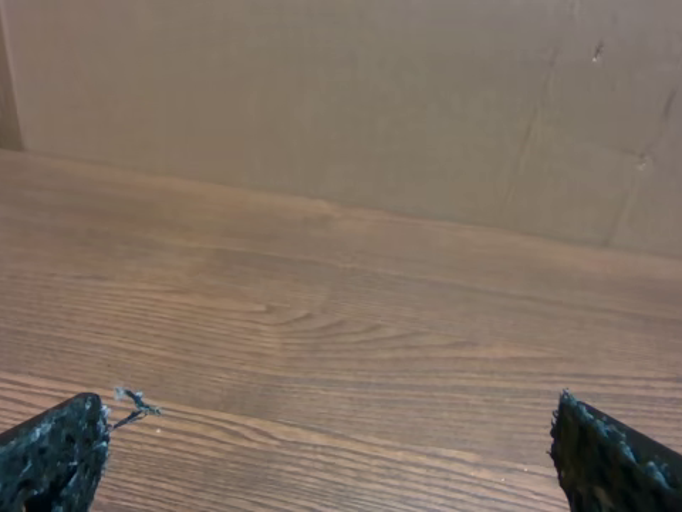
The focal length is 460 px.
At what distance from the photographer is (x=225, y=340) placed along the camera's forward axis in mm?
366

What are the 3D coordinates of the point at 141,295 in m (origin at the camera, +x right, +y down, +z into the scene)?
(-0.175, 0.034, 0.402)

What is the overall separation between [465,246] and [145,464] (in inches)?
16.57

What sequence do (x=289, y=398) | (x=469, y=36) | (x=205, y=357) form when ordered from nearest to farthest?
1. (x=289, y=398)
2. (x=205, y=357)
3. (x=469, y=36)

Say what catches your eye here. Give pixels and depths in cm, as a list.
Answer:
- back wall [306,98]: 57.9 cm

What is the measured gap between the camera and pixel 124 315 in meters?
0.377

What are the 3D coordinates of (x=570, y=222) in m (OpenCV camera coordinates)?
(0.303, -0.044, 0.612)

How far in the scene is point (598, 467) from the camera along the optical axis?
0.263 ft

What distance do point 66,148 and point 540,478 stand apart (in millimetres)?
694

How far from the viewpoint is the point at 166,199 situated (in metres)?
0.575

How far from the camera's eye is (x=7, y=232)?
46.3cm

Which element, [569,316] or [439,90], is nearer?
[569,316]

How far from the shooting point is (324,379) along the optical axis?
1.123 feet

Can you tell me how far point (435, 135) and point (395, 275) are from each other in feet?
0.675

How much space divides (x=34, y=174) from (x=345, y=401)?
0.527 m

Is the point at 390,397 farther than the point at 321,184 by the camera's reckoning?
No

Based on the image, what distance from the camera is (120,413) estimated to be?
293mm

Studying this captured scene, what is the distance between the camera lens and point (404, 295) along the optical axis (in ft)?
1.488
